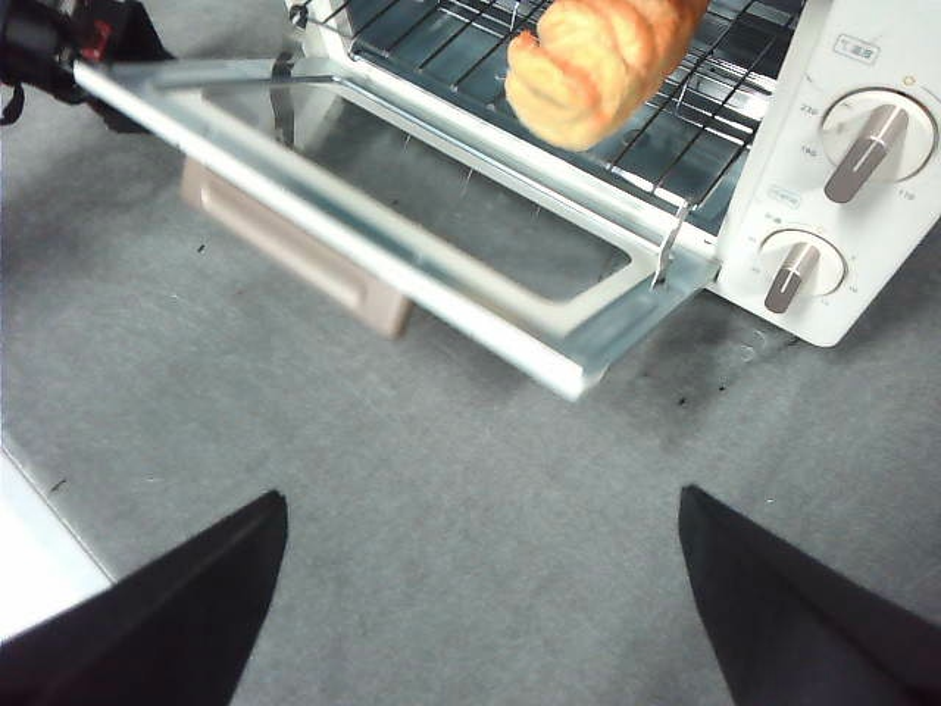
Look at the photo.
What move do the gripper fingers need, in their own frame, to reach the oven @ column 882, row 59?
right 12.4 centimetres, then up 8.2 centimetres, then forward 12.1 centimetres

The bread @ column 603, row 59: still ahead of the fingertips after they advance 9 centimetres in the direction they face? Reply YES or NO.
YES

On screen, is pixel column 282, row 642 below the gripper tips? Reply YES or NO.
YES

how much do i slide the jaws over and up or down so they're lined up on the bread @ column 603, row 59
right 5.1 centimetres, then up 8.5 centimetres

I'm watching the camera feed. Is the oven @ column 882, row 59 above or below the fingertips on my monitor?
above

